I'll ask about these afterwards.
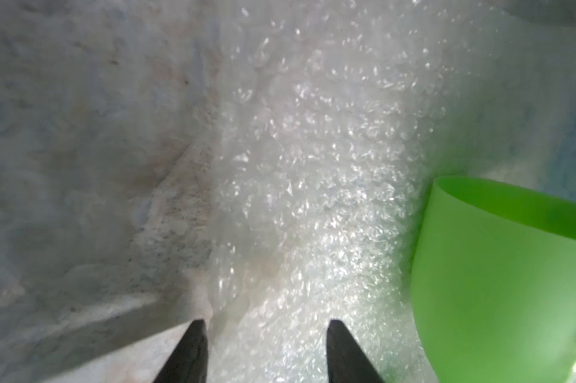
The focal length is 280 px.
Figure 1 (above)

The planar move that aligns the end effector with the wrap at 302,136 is 1 cm to the right and 5 cm up.
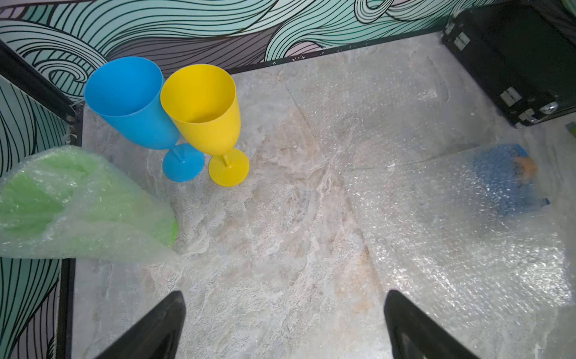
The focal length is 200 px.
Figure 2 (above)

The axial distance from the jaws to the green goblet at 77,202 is 7 cm.
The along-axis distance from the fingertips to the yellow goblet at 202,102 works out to 23 cm.
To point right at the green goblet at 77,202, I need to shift 16 cm to the left and 0 cm up.
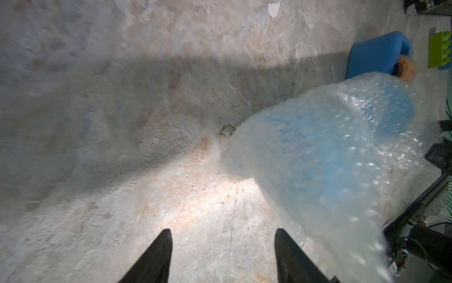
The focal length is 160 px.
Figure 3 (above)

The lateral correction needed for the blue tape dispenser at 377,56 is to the right.
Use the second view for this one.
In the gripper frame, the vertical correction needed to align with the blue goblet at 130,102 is 6 cm up.
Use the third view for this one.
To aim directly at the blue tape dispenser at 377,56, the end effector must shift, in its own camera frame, up.
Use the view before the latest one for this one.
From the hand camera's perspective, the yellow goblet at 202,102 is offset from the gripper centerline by 6 cm up.
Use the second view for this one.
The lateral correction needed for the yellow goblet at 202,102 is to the left.
